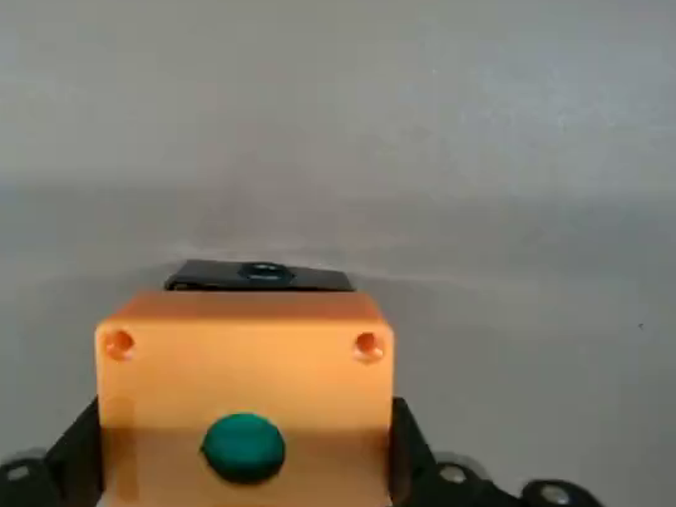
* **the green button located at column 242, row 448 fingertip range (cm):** 3.0
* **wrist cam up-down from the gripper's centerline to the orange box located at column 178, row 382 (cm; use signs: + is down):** -2.1
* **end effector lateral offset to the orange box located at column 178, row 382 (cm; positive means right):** -1.7
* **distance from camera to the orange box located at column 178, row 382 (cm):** 12.4
